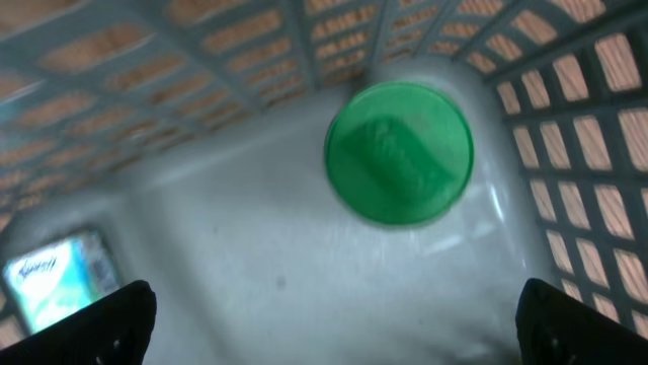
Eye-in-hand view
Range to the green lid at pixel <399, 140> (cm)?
Maybe 14.2 centimetres.
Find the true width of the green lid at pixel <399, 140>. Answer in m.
Best guess: 0.063 metres.
